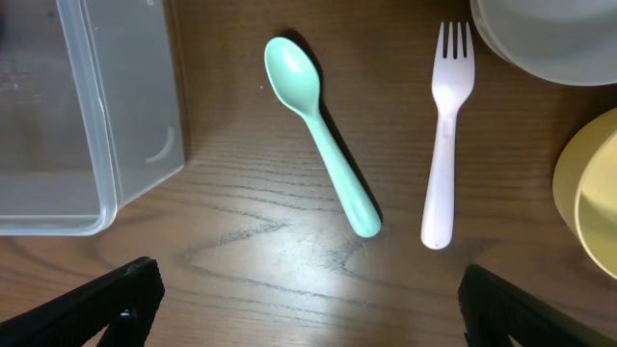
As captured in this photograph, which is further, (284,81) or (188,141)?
(188,141)

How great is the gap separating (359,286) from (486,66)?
0.190m

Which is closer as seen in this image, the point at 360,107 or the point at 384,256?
the point at 360,107

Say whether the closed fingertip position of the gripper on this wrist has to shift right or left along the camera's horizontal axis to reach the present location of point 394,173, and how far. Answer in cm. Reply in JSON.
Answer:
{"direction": "right", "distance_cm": 6.6}

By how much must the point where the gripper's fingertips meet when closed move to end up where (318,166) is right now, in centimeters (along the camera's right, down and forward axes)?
(1.0, -4.0, 14.5)

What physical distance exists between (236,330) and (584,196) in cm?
30.0

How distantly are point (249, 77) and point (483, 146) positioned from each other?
17.4cm

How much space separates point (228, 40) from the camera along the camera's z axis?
22.6 cm

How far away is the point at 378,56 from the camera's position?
0.213 m

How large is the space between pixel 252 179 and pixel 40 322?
0.193 meters

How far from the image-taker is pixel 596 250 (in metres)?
0.190

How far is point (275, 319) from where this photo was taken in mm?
284

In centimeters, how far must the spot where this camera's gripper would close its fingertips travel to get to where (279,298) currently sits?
19.9

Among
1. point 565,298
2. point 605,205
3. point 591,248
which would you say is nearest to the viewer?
point 591,248

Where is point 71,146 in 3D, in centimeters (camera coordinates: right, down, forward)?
(-20.4, -2.3, 27.1)

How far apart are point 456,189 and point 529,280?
0.093 m

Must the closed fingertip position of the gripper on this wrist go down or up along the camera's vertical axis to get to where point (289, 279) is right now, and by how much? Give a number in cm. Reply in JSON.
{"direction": "down", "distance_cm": 5.7}

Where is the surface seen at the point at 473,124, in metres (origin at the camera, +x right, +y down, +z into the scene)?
(0.115, -0.033, 0.213)

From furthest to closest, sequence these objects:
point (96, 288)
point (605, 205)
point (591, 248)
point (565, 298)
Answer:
1. point (565, 298)
2. point (605, 205)
3. point (591, 248)
4. point (96, 288)

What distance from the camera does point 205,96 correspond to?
24.0cm

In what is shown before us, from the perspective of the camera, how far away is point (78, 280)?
12.27 inches

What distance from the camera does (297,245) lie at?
26.0 cm

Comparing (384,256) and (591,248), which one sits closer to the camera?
(591,248)

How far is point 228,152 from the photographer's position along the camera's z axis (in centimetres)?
24.9

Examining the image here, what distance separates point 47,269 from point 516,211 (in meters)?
0.430

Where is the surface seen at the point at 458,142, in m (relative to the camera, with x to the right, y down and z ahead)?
(0.107, -0.021, 0.218)

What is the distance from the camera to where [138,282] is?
8.5cm
